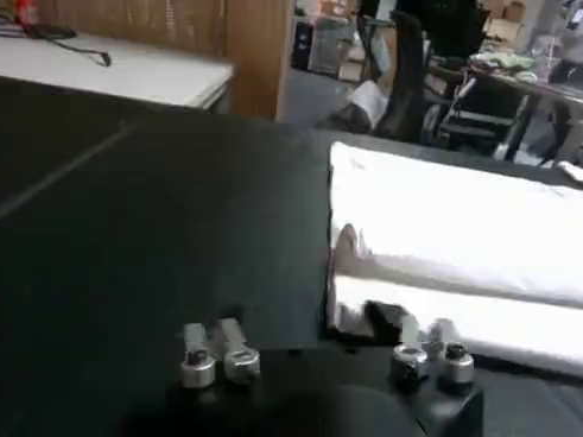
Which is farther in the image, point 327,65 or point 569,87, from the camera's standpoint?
point 327,65

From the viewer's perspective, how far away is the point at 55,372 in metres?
0.18

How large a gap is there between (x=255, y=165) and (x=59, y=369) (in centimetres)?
29.1

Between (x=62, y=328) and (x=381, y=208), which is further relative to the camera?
(x=381, y=208)

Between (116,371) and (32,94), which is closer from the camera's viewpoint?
(116,371)

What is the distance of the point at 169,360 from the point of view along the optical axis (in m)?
0.20

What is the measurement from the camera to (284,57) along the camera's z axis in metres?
1.00

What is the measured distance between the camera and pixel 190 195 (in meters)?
0.36

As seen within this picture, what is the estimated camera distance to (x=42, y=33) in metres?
0.98

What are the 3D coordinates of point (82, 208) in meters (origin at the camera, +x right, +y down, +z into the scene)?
(-0.164, -0.008, 0.309)

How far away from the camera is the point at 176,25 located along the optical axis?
1.21 meters

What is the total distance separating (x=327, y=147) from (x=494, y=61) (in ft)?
6.51

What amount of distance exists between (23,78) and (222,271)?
55.9 centimetres

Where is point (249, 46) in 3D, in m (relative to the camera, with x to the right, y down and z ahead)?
(-0.116, -0.480, 1.096)

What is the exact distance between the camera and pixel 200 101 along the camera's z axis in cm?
70.1

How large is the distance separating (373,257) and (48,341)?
19.1cm

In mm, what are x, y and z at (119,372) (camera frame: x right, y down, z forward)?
(-82, 74, 188)

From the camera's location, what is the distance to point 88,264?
9.93 inches

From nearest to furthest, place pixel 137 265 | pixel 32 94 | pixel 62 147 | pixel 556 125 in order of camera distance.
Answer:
pixel 137 265 → pixel 62 147 → pixel 32 94 → pixel 556 125

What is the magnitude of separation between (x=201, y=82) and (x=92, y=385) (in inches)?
28.35

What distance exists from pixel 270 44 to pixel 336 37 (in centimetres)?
506.7

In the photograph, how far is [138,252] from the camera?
0.27 meters

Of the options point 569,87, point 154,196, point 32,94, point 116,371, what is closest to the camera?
point 116,371
